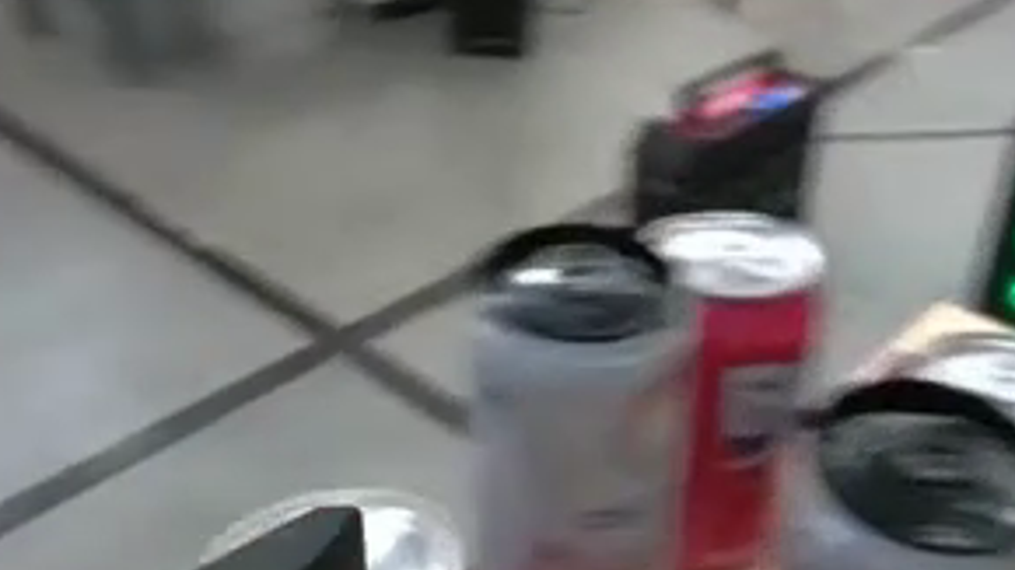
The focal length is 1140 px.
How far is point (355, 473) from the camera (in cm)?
195.5
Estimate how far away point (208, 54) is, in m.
3.490
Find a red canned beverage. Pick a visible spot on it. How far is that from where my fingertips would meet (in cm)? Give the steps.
Where the fingertips would meet: at (733, 560), depth ≈ 11.0 cm
Red canned beverage: at (747, 264), depth ≈ 36.2 cm
Ahead = object depth − fingertip depth = 36.2 − 11.0 = 25.2 cm
Right of the fingertips ≈ 2.8 cm
Down from the fingertips ≈ -5.0 cm
Straight-line distance = √(ahead² + right² + down²) = √(25.2² + 2.8² + (-5.0)²) = 25.8 cm
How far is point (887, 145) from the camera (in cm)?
310.0
